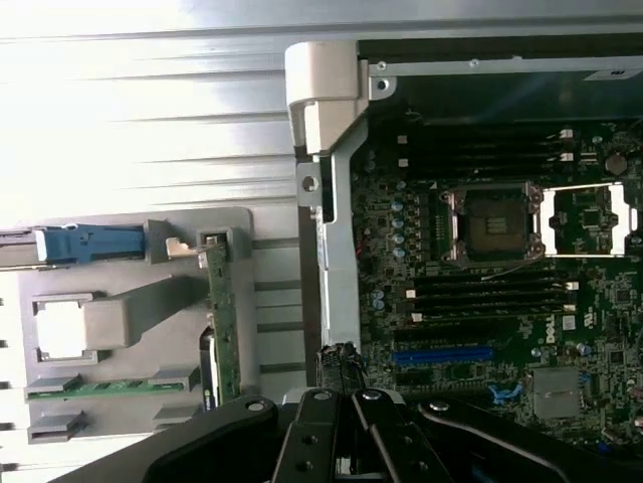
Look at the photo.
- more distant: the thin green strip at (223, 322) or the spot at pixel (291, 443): The thin green strip at (223, 322)
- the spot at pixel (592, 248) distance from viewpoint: 36.6 cm
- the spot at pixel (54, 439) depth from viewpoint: 34.6 cm
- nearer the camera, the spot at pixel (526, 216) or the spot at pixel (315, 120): The spot at pixel (315, 120)
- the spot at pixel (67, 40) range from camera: 36.5 cm
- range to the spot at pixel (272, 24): 36.6 cm
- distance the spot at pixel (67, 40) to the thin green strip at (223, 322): 30.3 cm
